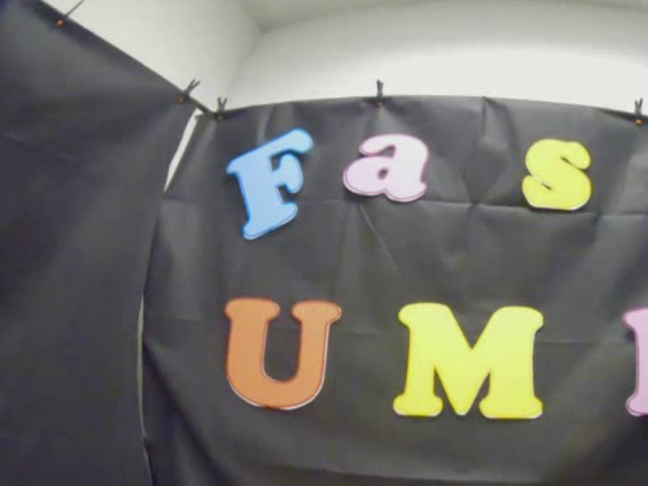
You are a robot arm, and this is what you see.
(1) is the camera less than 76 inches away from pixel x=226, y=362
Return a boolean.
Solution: True
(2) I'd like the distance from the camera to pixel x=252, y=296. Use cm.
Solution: 119.1 centimetres.
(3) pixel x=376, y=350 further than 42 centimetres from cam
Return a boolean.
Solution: True
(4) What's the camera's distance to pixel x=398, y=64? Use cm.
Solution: 150.7 centimetres.
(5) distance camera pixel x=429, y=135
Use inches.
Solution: 49.0 inches.
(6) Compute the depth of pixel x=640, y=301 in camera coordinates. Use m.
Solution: 0.850 metres.
